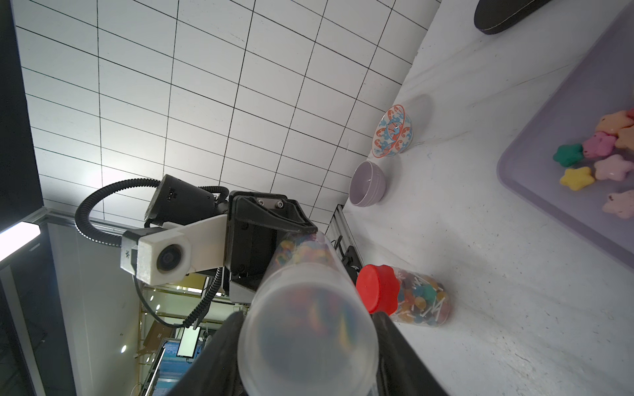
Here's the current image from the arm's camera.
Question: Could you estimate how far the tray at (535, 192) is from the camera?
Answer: 27.1 centimetres

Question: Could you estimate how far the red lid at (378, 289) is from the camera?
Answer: 30.6 centimetres

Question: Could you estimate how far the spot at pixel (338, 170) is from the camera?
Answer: 77.2 centimetres

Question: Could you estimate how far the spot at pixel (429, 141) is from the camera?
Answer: 46.9 centimetres

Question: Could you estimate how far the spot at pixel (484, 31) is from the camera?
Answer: 38.2 centimetres

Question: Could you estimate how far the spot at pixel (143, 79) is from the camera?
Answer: 59.1 centimetres

